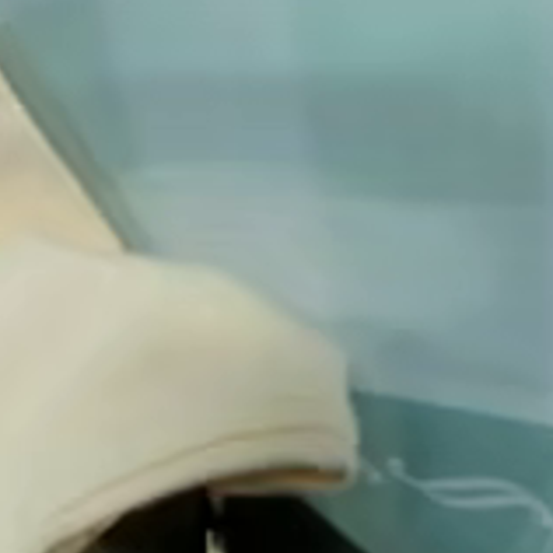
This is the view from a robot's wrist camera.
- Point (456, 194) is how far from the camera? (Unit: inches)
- Approximately 5.5 in.
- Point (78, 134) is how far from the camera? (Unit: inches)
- Approximately 7.0 in.
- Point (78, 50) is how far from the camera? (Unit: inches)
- Approximately 6.6 in.
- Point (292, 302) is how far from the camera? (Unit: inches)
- Approximately 6.6 in.
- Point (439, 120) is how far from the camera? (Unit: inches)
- Approximately 5.3 in.
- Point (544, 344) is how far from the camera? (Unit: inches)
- Approximately 5.7 in.
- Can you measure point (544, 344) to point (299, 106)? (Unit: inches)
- Approximately 2.4 in.
